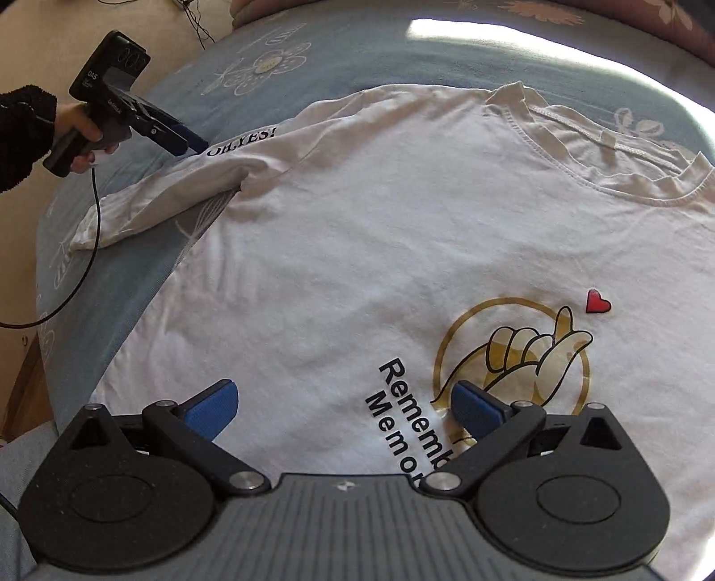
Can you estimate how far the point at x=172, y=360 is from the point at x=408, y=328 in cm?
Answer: 16.4 centimetres
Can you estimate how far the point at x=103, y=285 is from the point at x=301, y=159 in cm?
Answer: 25.6 centimetres
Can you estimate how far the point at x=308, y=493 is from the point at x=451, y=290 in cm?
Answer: 13.9 centimetres
